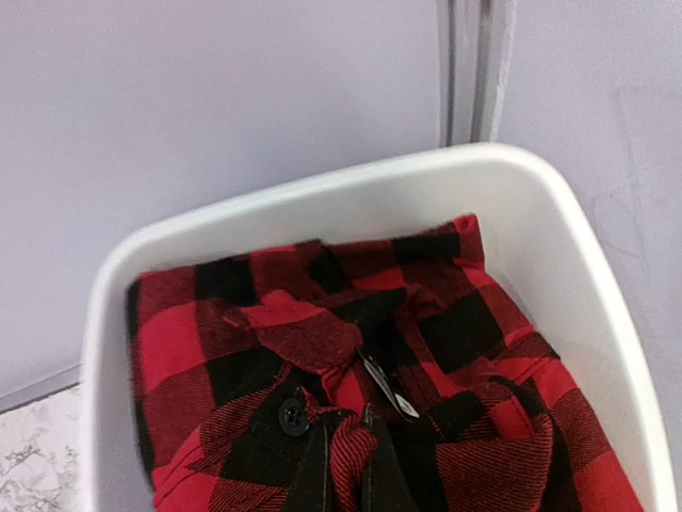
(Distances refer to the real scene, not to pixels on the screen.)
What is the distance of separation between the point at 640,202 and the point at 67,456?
1.857ft

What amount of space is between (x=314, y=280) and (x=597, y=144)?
177mm

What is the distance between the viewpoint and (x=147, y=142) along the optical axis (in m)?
0.195

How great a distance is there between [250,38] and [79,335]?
33.7 cm

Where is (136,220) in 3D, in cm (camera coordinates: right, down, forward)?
(-14.0, -2.4, 23.8)

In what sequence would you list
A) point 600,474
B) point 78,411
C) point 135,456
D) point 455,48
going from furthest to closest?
point 78,411 > point 455,48 > point 135,456 > point 600,474

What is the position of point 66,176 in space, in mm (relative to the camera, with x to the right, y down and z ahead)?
(-167, -48, 186)

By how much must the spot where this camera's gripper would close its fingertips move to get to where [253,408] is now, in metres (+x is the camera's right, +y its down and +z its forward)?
(-0.030, 0.004, 0.029)

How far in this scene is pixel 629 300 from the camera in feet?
0.539

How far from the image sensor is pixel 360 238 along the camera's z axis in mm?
222

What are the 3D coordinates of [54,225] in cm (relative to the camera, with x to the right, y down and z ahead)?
(-19.6, -1.9, 20.9)

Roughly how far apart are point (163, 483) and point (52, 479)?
39.5 cm

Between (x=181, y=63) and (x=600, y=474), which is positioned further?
(x=181, y=63)

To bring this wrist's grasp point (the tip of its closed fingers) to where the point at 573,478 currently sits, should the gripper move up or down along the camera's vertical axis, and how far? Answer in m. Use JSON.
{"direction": "down", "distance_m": 0.045}

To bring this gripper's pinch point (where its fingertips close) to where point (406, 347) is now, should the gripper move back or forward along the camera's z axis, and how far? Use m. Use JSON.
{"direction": "forward", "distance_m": 0.086}

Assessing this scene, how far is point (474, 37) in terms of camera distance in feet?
0.616

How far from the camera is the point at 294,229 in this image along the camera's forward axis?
212 mm

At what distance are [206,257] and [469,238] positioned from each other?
0.161m

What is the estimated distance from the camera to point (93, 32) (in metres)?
0.130

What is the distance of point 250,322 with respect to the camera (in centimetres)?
16.5

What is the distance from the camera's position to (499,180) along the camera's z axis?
0.619 feet

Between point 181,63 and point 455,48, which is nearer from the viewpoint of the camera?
point 181,63

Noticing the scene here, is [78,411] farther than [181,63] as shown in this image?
Yes

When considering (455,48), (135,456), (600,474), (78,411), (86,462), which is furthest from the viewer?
(78,411)

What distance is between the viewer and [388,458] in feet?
0.238

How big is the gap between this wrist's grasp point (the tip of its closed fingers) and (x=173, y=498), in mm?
63

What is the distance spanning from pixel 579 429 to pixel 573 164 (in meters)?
0.145
